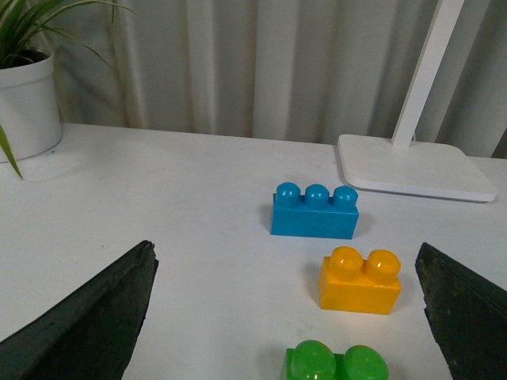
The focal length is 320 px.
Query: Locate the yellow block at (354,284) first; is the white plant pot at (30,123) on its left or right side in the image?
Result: left
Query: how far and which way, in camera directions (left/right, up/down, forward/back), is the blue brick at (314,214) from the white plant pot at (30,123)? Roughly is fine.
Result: right by 40 centimetres, down by 13 centimetres, back by 12 centimetres
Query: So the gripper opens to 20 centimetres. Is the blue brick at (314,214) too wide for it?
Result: no
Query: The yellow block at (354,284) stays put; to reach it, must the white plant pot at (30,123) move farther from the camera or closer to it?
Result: closer
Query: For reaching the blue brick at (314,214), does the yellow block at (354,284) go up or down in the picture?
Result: up
